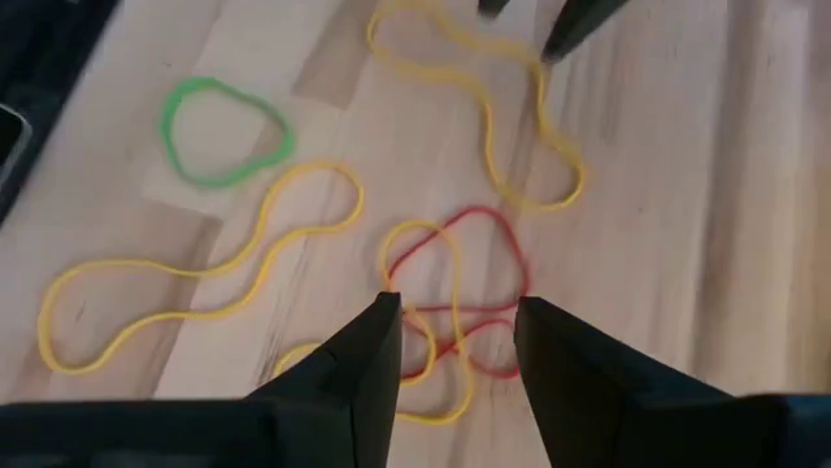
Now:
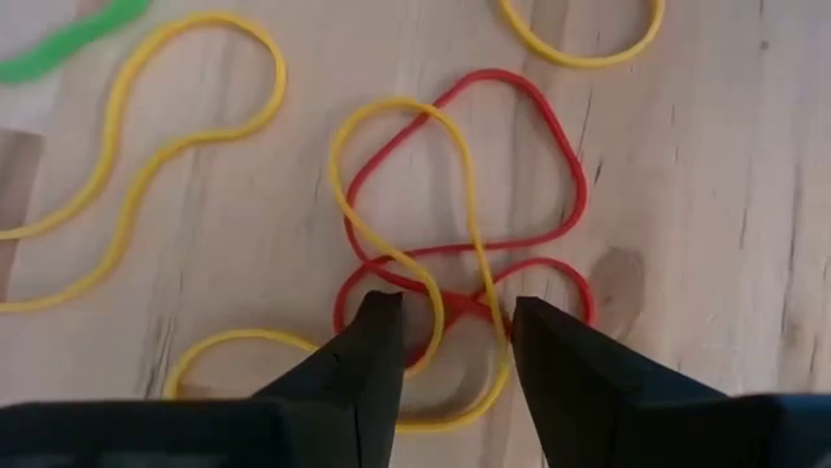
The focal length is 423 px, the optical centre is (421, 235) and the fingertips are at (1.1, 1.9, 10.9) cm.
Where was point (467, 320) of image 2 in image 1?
[449, 355]
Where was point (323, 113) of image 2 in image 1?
[381, 223]
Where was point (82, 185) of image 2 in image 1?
[241, 249]
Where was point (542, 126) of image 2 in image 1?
[508, 243]
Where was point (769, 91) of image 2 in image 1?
[642, 236]
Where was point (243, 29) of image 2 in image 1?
[341, 170]
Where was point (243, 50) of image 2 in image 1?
[339, 182]
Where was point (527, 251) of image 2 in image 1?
[494, 314]
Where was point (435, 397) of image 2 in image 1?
[425, 403]
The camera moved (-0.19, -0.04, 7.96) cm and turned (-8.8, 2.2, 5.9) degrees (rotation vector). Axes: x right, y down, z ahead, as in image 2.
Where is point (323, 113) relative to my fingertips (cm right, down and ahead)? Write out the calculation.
Same point in image 1: (381, 223)
Lens distortion: small
Corrected for the turn = (381, 223) rotated by (8.8, -2.2, -5.9) degrees = (359, 162)
Shift in y = 162 - 113 = 49 px
Pixels from centre = 162 - 235 = -73 px
Depth = (focal length × move down - pixels from centre × move ahead) / shift = (423 × (-0.04) - (-73) × 7.96) / 49 = (-16.92 - (-581.08)) / 49 = 564.16 / 49 = 11.5 cm
Right of the camera = (x - centre x) × depth / focal length = (323 - 421) × 11.5 / 423 = -2.7 cm
Down from the camera = (y - centre y) × depth / focal length = (113 - 235) × 11.5 / 423 = -3.3 cm
From the fingertips = (right, down, depth) - fingertips = (-2.7, -3.3, 11.5) - (1.1, 1.9, 10.9) = (-3.8, -5.2, 0.6) cm
Between the fingers? no
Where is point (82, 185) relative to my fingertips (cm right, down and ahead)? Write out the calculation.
Same point in image 1: (241, 249)
Lens distortion: small
Corrected for the turn = (241, 249) rotated by (8.8, -2.2, -5.9) degrees = (220, 203)
Shift in x = 220 - 82 = 138 px
Pixels from centre = 220 - 421 = -201 px
Depth = (focal length × move right - pixels from centre × move ahead) / shift = (423 × (-0.19) - (-201) × 7.96) / 138 = (-80.37 - (-1599.96)) / 138 = 1519.59 / 138 = 11.0 cm
Right of the camera ≈ -9.0 cm
Down from the camera ≈ -1.3 cm
From the fingertips = (right, down, depth) - fingertips = (-9.0, -1.3, 11.0) - (1.1, 1.9, 10.9) = (-10.1, -3.2, 0.1) cm
Between the fingers? no
